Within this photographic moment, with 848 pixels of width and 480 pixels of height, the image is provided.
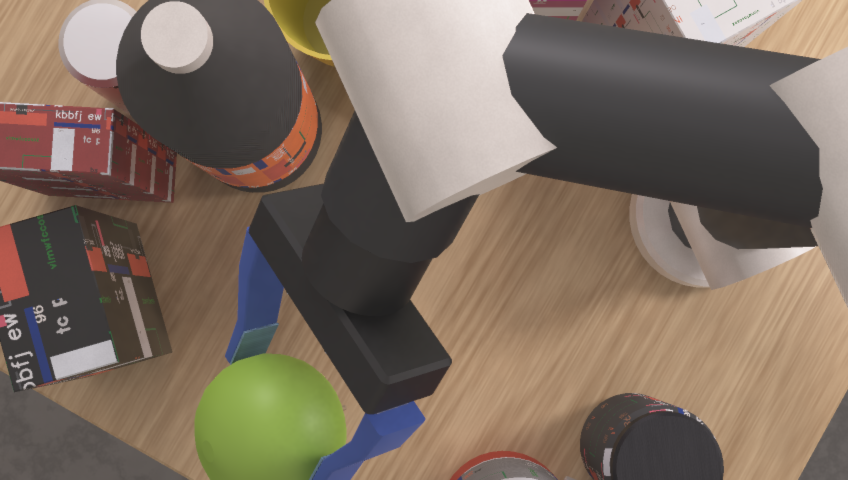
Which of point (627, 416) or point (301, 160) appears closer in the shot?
point (627, 416)

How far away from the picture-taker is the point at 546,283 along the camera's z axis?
0.899 meters

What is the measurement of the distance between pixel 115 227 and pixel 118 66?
0.598ft

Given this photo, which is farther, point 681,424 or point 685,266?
point 685,266

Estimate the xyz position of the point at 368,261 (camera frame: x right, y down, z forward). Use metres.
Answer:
(-0.022, 0.009, 0.523)

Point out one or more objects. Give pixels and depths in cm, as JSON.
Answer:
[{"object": "box", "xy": [83, 154], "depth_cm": 71.1}]

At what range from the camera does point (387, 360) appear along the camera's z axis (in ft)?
1.759

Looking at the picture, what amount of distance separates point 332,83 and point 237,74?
27.3 cm

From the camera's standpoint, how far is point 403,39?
0.456 metres

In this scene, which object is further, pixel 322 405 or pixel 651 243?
pixel 651 243

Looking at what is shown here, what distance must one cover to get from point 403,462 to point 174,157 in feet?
0.845

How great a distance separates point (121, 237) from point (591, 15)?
0.335 meters

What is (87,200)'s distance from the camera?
35.45 inches

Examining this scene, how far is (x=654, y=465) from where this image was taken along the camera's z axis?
757 mm

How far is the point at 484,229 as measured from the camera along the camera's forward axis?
0.901 metres

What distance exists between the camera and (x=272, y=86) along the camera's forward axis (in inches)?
26.02

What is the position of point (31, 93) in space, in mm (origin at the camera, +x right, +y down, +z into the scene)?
(-268, -100, 904)

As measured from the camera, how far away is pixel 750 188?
1.450 ft
